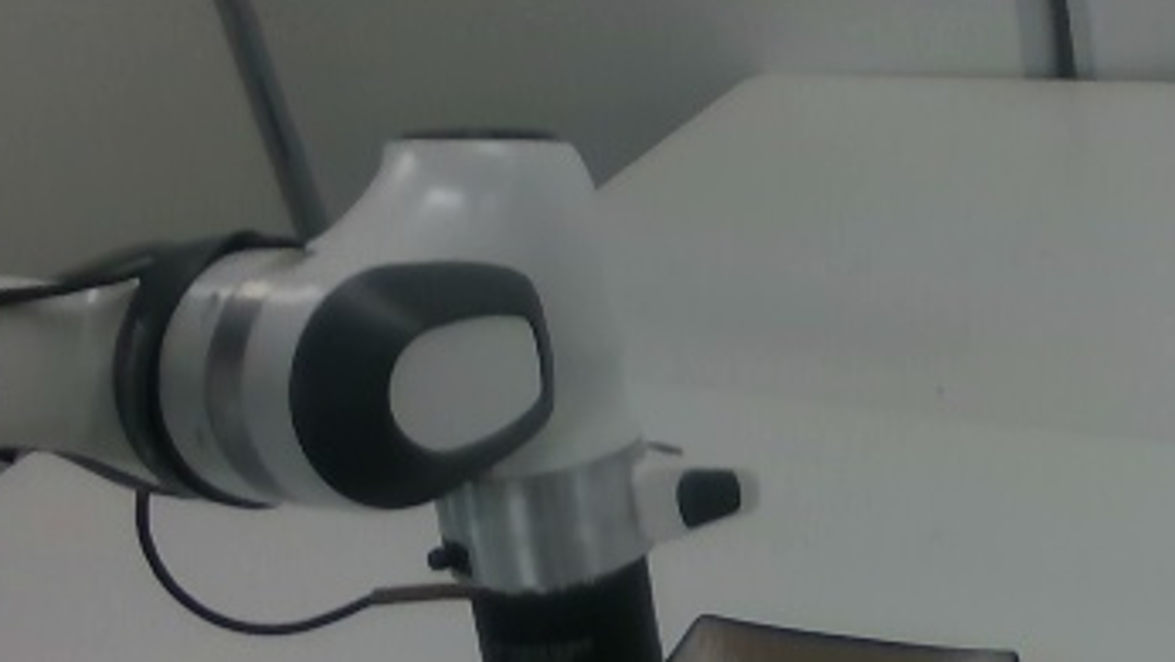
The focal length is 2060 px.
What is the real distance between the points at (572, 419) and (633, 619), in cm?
9.2
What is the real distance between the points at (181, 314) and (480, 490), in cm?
13.0
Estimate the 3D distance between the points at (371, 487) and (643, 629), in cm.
16.0
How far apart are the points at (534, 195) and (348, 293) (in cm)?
9.4
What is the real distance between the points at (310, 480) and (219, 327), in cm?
6.4
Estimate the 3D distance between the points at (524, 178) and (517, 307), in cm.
5.5
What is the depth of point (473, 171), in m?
0.760
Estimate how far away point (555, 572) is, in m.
0.811
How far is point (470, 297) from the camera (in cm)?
73.6
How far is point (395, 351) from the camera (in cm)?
70.9
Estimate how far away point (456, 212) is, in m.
0.754
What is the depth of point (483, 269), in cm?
75.2
